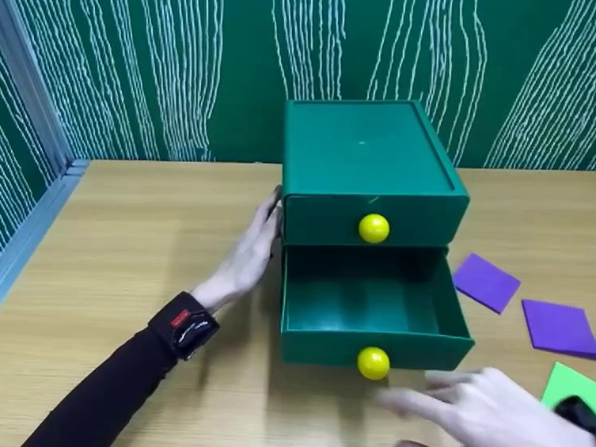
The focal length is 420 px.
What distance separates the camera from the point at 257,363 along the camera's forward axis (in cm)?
52.3

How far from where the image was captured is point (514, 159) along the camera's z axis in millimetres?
872

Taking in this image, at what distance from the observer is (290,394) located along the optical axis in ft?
1.639

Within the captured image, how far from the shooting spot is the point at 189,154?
2.817ft

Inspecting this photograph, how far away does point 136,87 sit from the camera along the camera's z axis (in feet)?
2.469

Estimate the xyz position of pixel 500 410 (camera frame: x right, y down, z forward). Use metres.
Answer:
(0.153, 0.141, 0.335)

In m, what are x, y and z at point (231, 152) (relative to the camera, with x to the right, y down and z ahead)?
(-0.138, -0.147, 0.855)

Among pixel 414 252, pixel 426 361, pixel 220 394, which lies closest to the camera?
pixel 426 361

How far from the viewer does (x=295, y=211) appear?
435 mm

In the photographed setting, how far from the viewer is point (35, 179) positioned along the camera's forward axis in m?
0.809

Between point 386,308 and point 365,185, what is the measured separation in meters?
0.155

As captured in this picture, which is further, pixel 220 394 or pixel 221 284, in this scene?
pixel 220 394

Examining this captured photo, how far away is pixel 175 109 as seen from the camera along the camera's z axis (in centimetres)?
78.6

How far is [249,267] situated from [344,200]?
0.125 meters

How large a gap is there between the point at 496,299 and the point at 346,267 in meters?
0.233

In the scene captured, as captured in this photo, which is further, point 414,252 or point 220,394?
point 414,252

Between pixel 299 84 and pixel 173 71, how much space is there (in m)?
0.230

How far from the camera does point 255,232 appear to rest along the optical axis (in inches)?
18.93

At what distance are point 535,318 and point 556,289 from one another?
77 millimetres

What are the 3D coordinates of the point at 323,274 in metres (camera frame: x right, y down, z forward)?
(0.030, 0.064, 0.528)

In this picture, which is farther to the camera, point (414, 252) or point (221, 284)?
point (414, 252)

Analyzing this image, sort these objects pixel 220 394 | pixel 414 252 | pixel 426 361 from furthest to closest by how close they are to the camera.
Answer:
pixel 414 252, pixel 220 394, pixel 426 361

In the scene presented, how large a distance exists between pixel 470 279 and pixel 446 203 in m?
0.235
